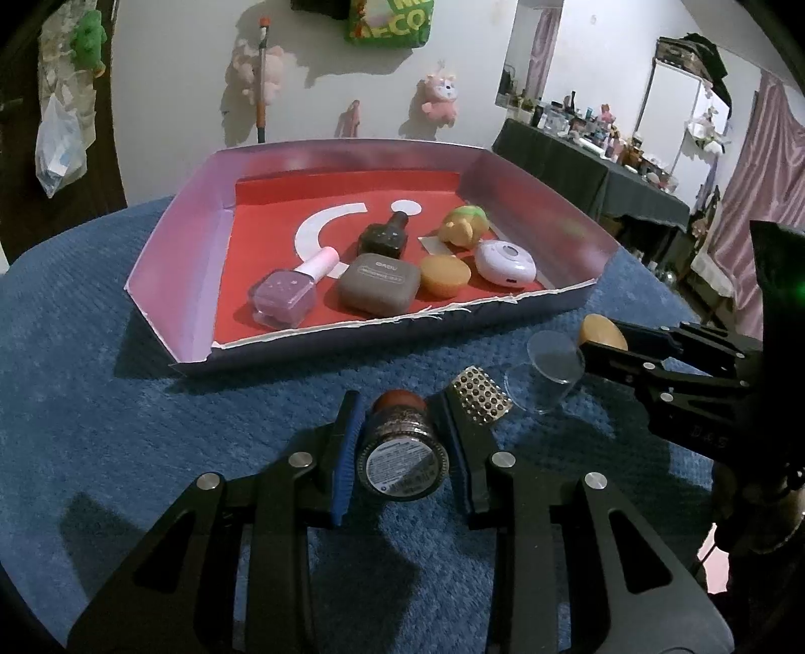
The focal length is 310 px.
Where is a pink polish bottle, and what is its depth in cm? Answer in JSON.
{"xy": [283, 298], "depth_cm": 16.7}
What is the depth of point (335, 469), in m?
0.07
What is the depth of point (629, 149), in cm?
119.3
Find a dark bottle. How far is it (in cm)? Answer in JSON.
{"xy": [387, 239], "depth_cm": 23.0}
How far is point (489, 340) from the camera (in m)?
0.20
